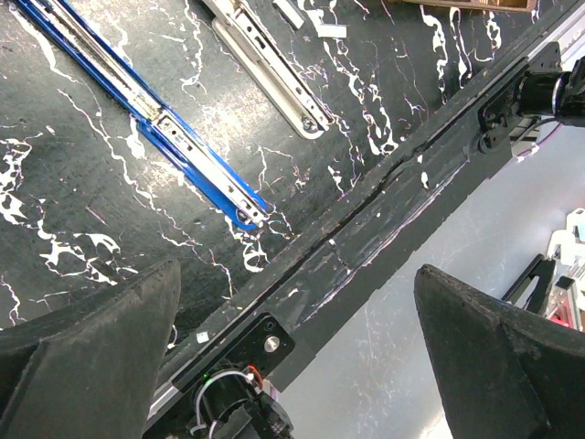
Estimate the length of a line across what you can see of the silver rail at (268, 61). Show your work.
Actual size ≈ 3.4 cm
Opposite edges: (251, 75), (280, 53)
Apparent size = sqrt((280 - 251)^2 + (75 - 53)^2) = 36 px
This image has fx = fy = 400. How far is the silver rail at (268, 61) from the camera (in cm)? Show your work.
Distance = focal length * actual size / apparent size = 400 * 3.4 / 36 = 37.8 cm
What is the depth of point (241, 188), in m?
0.37
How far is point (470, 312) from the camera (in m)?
0.10
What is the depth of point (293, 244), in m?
0.46
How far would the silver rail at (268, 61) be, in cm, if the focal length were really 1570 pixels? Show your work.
Distance = focal length * actual size / apparent size = 1570 * 3.4 / 36 = 148.3 cm
